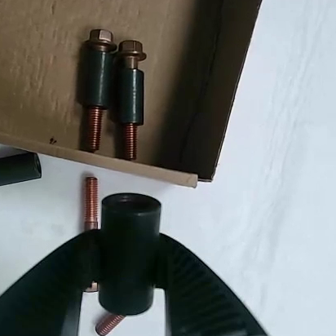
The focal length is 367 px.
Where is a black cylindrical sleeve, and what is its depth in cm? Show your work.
Position in the image: (130, 224)
Edge pixels: (101, 253), (155, 255)
Apparent span = √((155 − 101)² + (255 − 253)²) = 54 px
True span ≈ 1.9 cm
Depth = focal length × true span / apparent span = 367 × 1.9 / 54 = 12.9 cm
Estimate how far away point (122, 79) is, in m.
0.226
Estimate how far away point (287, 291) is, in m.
0.253
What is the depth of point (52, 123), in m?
0.240
